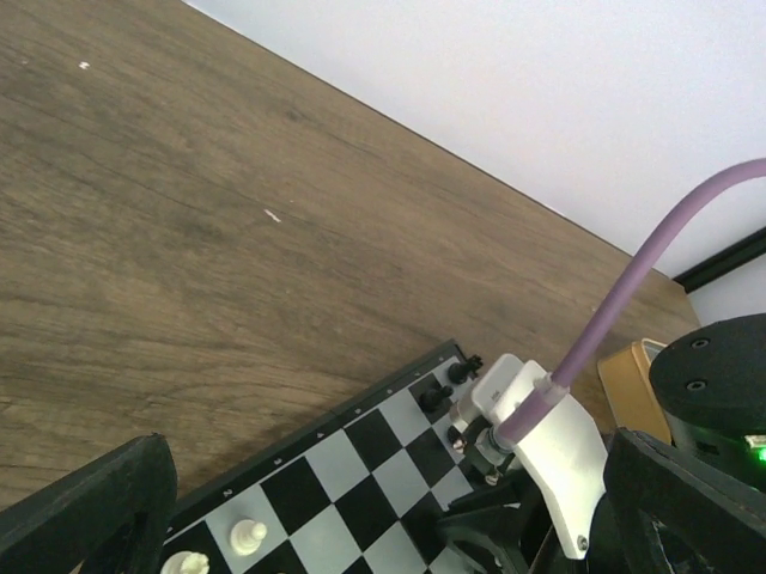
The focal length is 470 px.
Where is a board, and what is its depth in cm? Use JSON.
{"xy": [350, 495], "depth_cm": 27.4}
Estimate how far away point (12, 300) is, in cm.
24.7
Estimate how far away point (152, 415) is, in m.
0.255
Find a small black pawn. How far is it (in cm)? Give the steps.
Pixel: (432, 400)
Opposite edges: (422, 409), (443, 386)
Span in pixels = sqrt((443 - 422)^2 + (409 - 386)^2) = 31 px
Actual span: about 2.3 cm
Distance = focal length * actual span / span in pixels = 470 * 2.3 / 31 = 34.9 cm
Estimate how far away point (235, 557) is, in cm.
22.6
